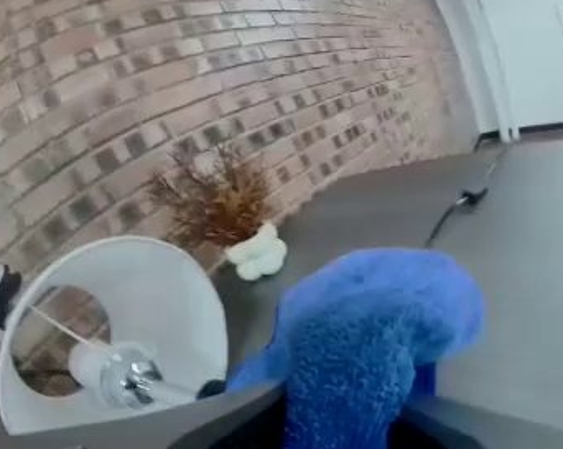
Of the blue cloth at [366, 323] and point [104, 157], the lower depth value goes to the blue cloth at [366, 323].
